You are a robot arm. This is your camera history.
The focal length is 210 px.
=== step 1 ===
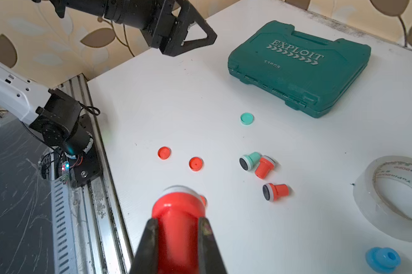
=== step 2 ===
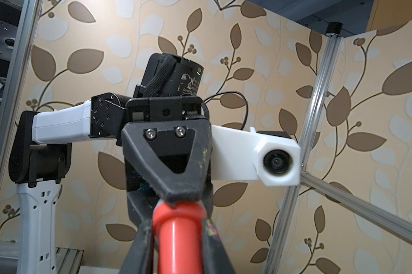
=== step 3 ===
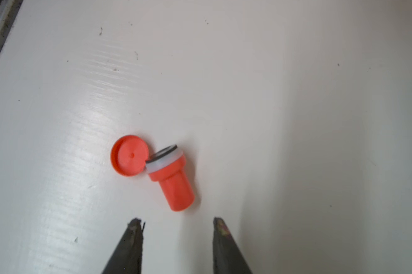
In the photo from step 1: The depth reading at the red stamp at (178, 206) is 98 mm.
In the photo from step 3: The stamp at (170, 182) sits 39 mm from the gripper's fingertips.
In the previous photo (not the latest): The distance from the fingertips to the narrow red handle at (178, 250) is 13 mm.
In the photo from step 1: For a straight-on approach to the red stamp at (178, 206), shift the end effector 0 mm left and 8 mm up.
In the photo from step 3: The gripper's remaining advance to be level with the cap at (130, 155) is 57 mm.
